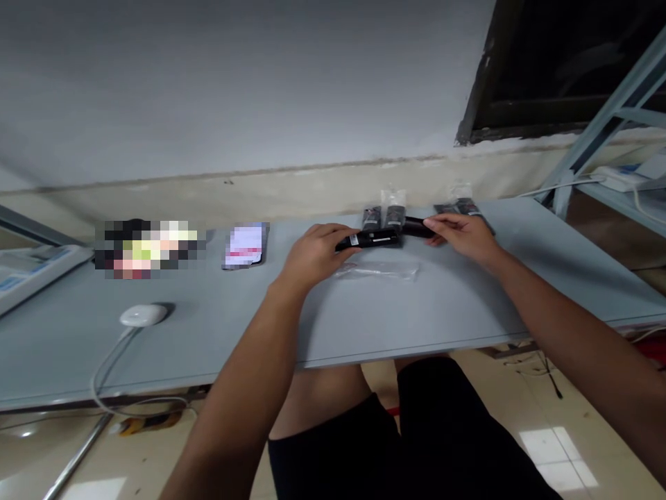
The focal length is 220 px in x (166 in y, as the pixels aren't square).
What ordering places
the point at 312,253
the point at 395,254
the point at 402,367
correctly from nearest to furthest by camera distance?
the point at 312,253
the point at 395,254
the point at 402,367

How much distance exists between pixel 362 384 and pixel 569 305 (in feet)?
1.198

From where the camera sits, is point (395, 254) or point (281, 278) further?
point (395, 254)

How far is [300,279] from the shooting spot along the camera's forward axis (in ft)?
1.060

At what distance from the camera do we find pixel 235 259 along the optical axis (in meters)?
0.479

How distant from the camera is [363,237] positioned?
0.388 meters

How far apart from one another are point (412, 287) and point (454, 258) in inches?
4.62

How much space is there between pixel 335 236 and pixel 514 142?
1.614ft

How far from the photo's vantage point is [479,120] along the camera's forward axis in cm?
42.2

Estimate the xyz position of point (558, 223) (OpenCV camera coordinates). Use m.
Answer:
(0.493, -0.077, 0.402)

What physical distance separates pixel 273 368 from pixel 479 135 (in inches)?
25.20

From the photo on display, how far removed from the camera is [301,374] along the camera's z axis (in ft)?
1.155

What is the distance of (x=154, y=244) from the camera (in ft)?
1.620

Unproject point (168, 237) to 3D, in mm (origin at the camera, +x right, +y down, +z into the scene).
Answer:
(-313, -35, 505)

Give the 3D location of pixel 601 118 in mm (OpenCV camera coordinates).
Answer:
(458, -303, 296)

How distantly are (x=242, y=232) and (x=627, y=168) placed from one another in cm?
84.3

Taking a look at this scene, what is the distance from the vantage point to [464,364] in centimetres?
85.4

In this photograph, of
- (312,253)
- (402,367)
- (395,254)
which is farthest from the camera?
(402,367)

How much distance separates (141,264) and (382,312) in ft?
1.477

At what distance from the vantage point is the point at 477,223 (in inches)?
11.91

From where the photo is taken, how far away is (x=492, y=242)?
0.295 meters

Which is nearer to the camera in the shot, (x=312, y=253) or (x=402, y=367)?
(x=312, y=253)
